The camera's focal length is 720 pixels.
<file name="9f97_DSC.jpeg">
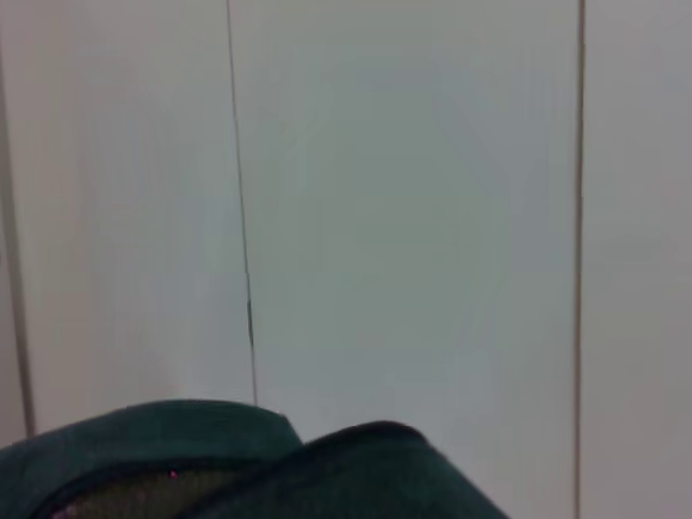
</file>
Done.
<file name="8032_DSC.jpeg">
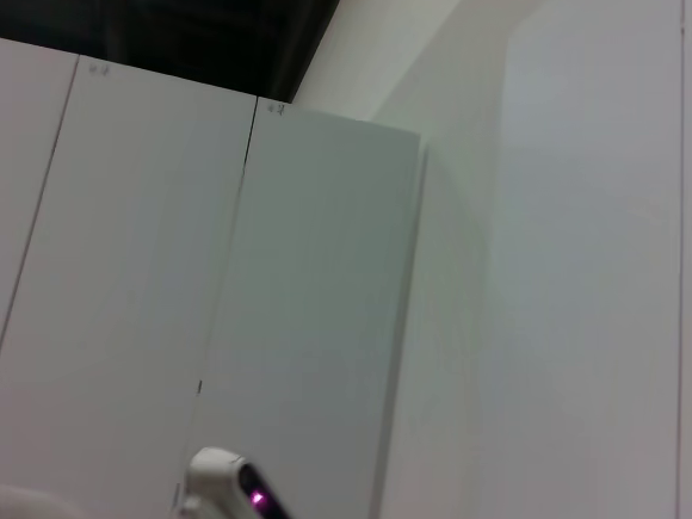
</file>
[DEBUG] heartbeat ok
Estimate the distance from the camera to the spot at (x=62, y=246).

In this image, the depth of the spot at (x=62, y=246) is roughly 1451 millimetres.

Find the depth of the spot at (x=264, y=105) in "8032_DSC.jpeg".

The spot at (x=264, y=105) in "8032_DSC.jpeg" has a depth from the camera of 1650 millimetres.

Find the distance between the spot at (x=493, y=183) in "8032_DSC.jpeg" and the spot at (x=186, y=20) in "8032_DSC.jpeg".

As the crow flies, the spot at (x=493, y=183) in "8032_DSC.jpeg" to the spot at (x=186, y=20) in "8032_DSC.jpeg" is 4337 millimetres.

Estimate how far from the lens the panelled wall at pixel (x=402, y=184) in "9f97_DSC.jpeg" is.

The range from the camera to the panelled wall at pixel (x=402, y=184) in "9f97_DSC.jpeg" is 524 millimetres.

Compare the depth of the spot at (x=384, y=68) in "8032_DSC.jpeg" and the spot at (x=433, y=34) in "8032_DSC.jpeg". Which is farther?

Comparing the spot at (x=433, y=34) in "8032_DSC.jpeg" and the spot at (x=384, y=68) in "8032_DSC.jpeg", the more distant object is the spot at (x=384, y=68) in "8032_DSC.jpeg".

